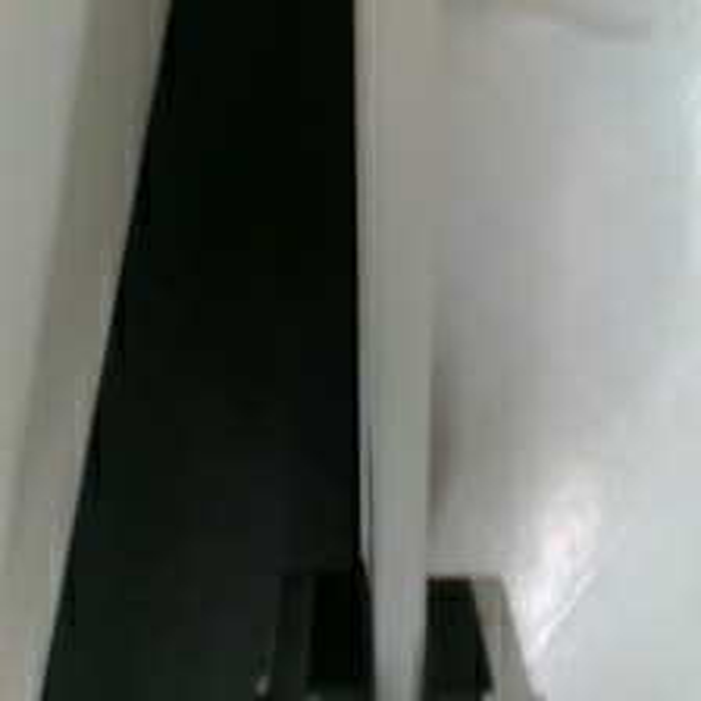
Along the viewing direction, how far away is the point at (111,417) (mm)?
I'd say 93 mm.
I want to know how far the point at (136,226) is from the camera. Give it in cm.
It's 9 cm away.
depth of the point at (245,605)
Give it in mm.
I'd say 103 mm.
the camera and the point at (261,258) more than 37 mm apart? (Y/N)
Y
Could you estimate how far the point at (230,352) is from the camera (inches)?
Estimated at 4 in.
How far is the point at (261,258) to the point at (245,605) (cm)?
That's roughly 4 cm.
